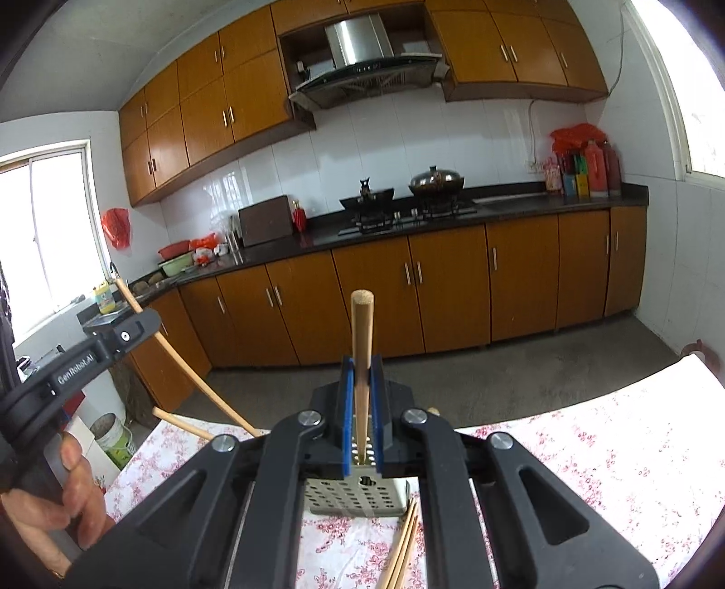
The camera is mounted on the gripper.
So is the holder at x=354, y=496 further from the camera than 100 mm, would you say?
yes
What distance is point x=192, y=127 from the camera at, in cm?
about 137.9 cm
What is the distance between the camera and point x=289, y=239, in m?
about 1.732 m
